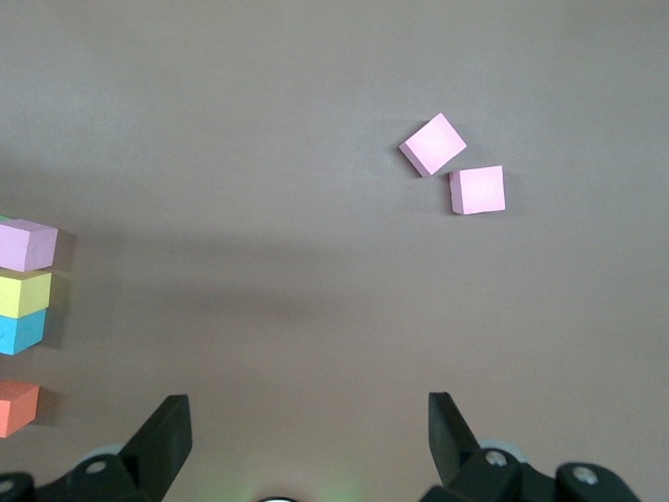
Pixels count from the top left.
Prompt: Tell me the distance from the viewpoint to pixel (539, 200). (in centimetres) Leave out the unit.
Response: 61.8

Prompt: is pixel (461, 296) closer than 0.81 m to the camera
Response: yes

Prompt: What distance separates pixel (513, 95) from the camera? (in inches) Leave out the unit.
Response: 23.5

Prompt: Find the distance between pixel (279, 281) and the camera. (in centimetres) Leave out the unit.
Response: 64.5

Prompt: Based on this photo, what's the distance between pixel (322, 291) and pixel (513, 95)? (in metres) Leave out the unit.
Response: 0.414

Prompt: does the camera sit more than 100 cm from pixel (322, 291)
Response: no

